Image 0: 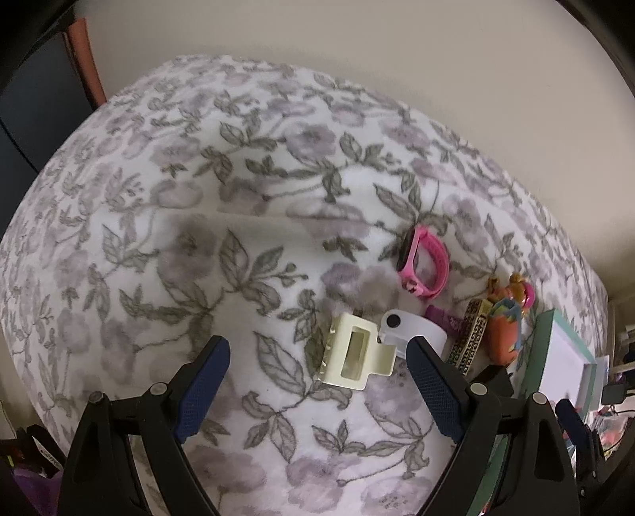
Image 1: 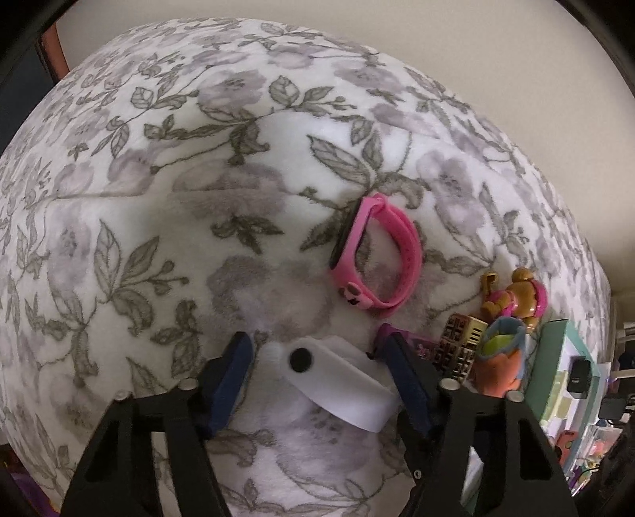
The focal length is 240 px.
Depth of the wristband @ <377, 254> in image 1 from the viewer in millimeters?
143 mm

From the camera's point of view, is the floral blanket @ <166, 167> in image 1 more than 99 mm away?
Yes

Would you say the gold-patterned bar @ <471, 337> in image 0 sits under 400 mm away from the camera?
Yes

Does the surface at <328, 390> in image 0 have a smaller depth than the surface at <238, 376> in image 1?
No

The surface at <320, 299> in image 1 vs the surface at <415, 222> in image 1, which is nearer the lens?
The surface at <320, 299> in image 1

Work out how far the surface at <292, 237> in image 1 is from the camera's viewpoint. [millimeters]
137 mm

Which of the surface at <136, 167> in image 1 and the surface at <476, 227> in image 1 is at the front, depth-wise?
The surface at <136, 167> in image 1

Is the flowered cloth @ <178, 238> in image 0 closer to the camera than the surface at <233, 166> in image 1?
No

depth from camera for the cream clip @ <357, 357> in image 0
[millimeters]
171 mm

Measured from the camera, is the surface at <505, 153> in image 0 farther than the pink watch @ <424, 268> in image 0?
Yes

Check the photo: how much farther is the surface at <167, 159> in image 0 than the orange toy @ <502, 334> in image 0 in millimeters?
65 mm

